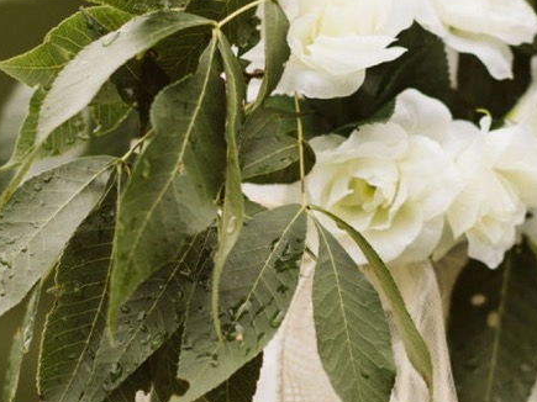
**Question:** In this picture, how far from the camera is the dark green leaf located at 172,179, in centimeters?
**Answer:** Looks like 97.6 centimeters.

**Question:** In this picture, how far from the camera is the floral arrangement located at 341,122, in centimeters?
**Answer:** Looks like 108.6 centimeters.

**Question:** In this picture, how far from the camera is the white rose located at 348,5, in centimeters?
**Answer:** Looks like 105.6 centimeters.

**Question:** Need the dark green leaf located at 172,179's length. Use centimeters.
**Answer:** It comes to about 10.8 centimeters.

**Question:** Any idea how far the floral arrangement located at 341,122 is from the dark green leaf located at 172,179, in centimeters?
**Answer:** That's roughly 13.1 centimeters.

